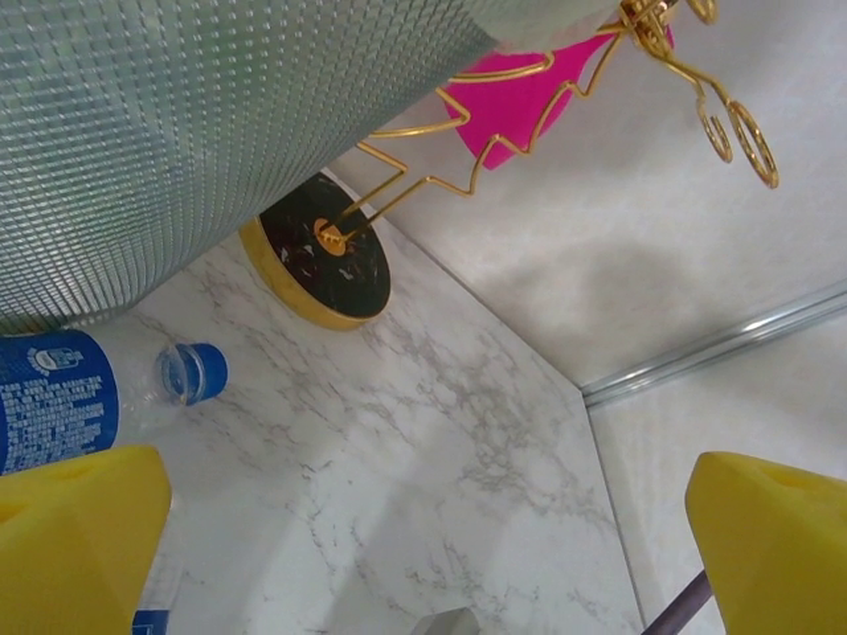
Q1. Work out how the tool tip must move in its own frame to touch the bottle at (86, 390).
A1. left: 5.0 inches, then down: 1.8 inches, then forward: 3.2 inches

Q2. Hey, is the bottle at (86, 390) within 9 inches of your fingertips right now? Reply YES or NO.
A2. YES

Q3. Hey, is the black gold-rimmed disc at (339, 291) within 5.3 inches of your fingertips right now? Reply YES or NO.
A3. NO

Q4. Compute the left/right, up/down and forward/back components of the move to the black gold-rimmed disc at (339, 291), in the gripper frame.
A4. left: 2.8 inches, then down: 4.5 inches, then forward: 11.8 inches

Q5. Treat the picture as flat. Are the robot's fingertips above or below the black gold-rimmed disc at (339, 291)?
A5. below

